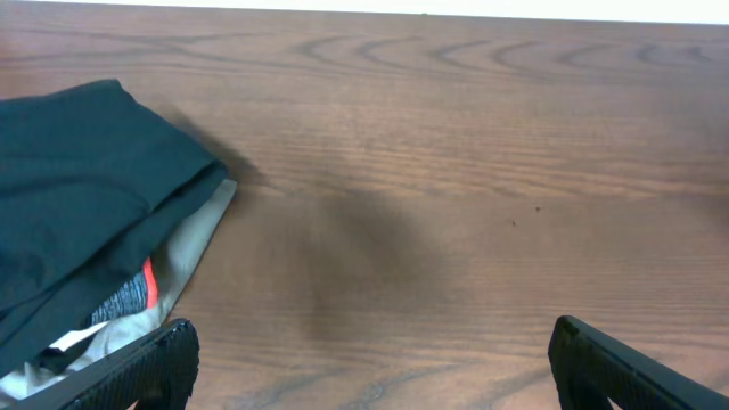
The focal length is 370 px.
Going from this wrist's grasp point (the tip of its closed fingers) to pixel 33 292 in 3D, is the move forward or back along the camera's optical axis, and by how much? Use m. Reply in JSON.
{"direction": "forward", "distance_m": 0.135}

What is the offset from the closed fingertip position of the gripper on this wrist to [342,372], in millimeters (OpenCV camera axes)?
(-22, 115, 233)

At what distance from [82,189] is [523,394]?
38.4 centimetres

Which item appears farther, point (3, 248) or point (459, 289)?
point (459, 289)

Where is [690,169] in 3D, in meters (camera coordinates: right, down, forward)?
(0.411, -0.047, 0.467)

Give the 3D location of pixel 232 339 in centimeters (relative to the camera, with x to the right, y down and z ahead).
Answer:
(-12.4, 12.3, 33.7)

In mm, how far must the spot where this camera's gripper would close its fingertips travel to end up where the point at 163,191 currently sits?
225

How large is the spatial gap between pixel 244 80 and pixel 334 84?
0.404 feet

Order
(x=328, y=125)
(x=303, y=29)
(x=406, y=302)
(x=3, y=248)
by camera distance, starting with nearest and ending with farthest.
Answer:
(x=3, y=248) → (x=406, y=302) → (x=328, y=125) → (x=303, y=29)

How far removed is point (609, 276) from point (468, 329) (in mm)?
169

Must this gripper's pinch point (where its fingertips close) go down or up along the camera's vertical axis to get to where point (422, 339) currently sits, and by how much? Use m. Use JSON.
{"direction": "down", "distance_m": 0.092}

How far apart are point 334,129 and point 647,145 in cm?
41.2

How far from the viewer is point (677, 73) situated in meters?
0.559

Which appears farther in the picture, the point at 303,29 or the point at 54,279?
the point at 303,29

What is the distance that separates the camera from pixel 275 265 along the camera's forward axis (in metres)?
0.375

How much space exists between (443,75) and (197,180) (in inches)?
15.06

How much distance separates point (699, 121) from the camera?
50.9cm

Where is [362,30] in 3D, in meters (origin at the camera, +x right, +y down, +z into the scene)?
(-0.008, -0.272, 0.572)

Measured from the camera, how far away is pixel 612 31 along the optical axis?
1.981 feet

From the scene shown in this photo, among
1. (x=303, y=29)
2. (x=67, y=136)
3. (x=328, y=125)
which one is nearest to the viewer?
(x=67, y=136)

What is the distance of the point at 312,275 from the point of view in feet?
1.221

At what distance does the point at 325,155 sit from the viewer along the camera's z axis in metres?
0.448

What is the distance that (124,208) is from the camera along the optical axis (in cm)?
25.6

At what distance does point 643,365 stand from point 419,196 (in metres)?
0.361

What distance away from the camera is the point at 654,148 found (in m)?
0.480

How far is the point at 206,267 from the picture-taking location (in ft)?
1.214
